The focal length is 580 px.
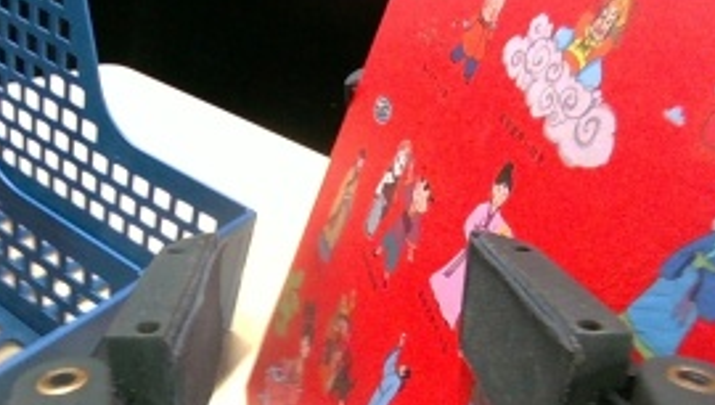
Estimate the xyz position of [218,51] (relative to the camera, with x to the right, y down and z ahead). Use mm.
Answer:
(-360, -385, 1466)

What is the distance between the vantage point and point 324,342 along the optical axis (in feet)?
0.748

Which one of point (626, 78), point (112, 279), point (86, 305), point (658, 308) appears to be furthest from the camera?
point (86, 305)

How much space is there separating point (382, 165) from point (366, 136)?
0.090 ft

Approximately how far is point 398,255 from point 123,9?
1566 millimetres

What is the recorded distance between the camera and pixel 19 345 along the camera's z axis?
0.941 feet

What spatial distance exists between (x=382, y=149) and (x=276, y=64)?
125.2cm

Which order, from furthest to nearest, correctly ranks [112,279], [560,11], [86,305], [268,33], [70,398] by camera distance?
[268,33]
[86,305]
[112,279]
[560,11]
[70,398]

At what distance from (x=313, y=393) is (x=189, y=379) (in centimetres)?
15.6

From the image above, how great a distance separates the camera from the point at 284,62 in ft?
4.621

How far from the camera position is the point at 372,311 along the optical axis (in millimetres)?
200

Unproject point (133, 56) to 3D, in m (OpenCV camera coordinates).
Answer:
(-0.627, -0.407, 1.568)

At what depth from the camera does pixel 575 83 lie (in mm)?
136

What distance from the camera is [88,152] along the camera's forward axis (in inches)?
13.74

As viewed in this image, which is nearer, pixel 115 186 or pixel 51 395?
pixel 51 395

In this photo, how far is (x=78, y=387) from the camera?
0.059m

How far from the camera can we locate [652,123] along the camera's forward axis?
4.51 inches

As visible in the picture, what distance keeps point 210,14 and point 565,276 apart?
1.487 metres

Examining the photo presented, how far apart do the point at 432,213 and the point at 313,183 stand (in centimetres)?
38.2

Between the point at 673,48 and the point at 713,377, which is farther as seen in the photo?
the point at 673,48

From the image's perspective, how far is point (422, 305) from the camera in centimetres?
17.0

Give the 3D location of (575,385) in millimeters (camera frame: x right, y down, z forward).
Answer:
(26, 22, 72)
